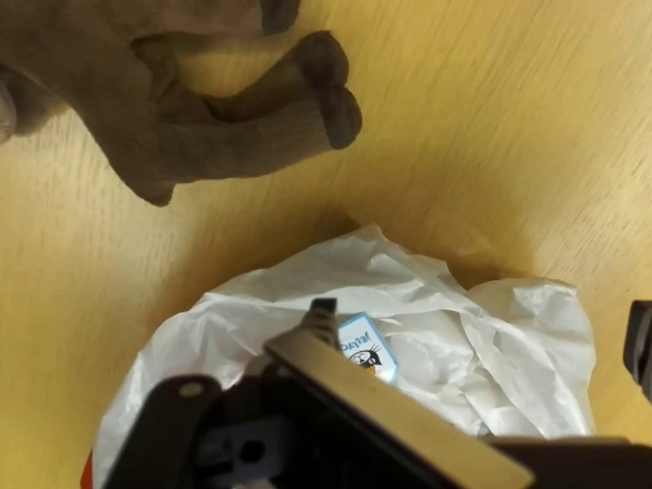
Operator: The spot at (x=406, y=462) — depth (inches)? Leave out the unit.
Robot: 3.2
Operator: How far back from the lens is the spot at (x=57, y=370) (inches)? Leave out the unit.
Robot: 15.4
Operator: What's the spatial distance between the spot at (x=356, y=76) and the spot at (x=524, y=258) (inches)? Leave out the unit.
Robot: 6.3
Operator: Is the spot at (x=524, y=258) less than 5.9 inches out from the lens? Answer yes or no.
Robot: No
